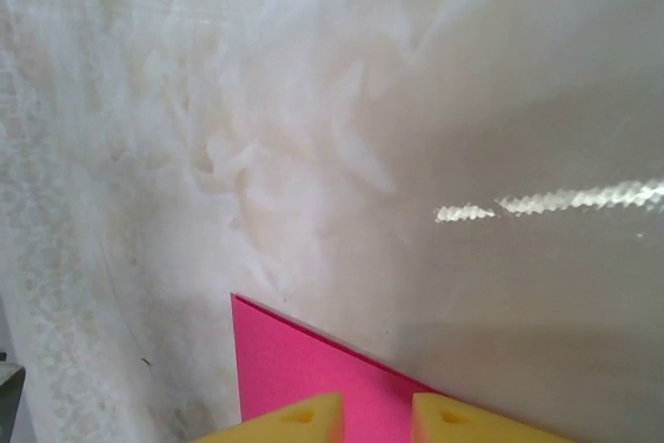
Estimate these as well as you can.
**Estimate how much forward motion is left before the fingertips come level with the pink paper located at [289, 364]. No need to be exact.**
0.03 meters.

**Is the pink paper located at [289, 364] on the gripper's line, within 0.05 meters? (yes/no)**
yes

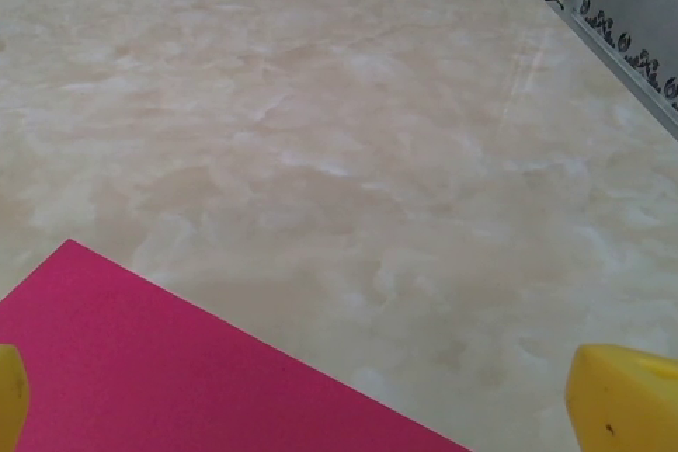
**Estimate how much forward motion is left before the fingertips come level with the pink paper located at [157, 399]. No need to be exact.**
0.06 meters.

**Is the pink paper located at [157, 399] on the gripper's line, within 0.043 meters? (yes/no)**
no

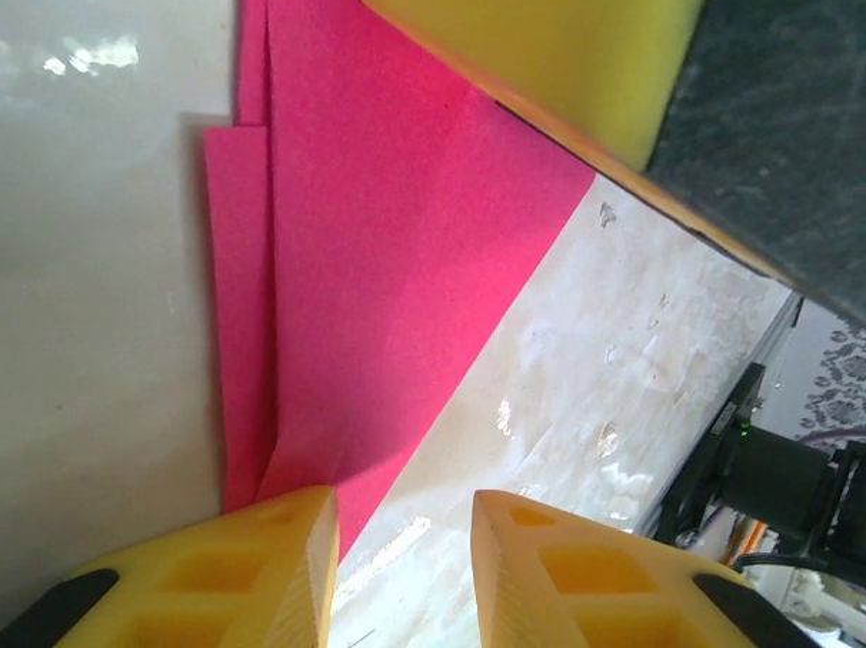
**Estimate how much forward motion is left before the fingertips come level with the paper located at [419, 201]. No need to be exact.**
0.02 meters.

